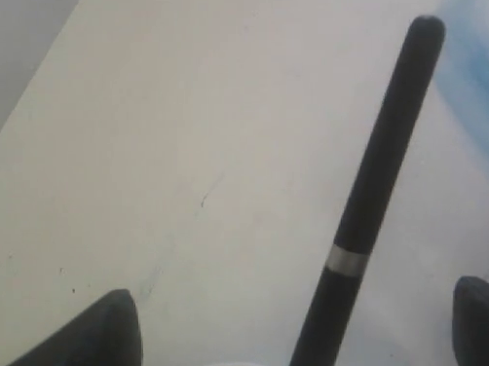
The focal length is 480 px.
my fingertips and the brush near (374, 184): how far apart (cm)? 4.1 centimeters.
